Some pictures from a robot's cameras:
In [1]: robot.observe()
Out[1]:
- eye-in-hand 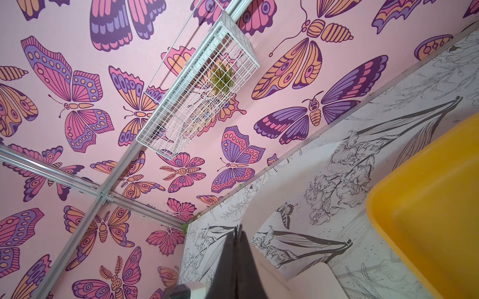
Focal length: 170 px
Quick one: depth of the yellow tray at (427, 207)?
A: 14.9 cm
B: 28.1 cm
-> B
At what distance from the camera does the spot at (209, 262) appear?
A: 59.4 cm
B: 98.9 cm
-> A
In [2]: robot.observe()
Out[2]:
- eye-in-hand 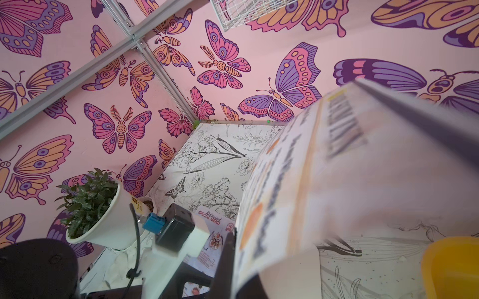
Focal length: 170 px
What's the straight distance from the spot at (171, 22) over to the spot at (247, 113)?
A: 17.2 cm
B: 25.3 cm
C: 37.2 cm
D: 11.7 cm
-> C
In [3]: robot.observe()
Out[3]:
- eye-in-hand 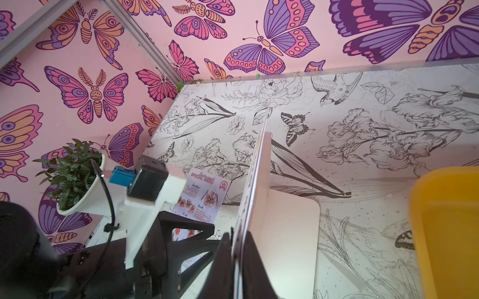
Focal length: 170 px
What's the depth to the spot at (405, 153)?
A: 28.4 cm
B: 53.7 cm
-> A
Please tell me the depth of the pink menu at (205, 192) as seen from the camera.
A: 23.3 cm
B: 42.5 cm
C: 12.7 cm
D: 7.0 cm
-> B
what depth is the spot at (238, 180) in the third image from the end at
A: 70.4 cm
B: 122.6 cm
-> A
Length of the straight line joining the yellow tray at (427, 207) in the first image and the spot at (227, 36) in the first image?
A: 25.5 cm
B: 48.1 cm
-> B
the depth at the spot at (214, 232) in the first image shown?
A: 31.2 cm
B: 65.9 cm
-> B
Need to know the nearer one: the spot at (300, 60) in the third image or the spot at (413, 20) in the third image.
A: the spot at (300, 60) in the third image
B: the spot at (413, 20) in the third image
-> B
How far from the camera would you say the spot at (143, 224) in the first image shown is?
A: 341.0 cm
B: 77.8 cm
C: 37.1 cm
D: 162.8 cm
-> B
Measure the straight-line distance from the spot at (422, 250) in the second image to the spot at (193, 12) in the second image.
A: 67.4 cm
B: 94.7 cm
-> A
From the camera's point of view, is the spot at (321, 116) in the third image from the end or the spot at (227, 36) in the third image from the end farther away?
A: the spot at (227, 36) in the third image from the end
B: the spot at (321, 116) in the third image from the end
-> B
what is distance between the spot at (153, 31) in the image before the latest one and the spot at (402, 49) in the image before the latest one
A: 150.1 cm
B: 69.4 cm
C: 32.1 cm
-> B
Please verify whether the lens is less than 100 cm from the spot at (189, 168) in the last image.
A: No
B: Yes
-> B
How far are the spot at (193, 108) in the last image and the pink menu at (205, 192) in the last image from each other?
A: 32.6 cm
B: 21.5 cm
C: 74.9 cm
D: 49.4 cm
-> A
